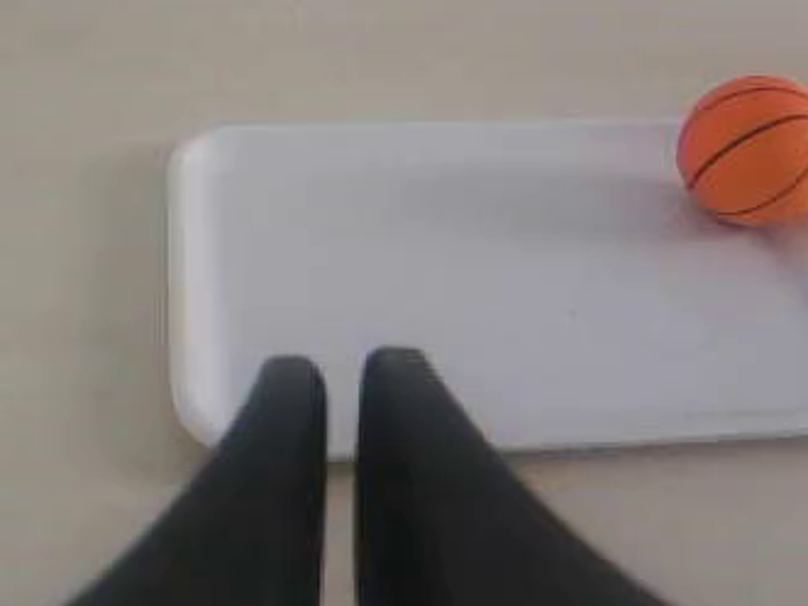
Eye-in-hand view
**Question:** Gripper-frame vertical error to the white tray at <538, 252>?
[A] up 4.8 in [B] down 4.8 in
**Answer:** [B] down 4.8 in

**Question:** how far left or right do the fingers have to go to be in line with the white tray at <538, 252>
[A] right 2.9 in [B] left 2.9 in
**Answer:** [A] right 2.9 in

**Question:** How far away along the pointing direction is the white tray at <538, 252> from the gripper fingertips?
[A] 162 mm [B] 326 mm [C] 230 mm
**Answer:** [B] 326 mm

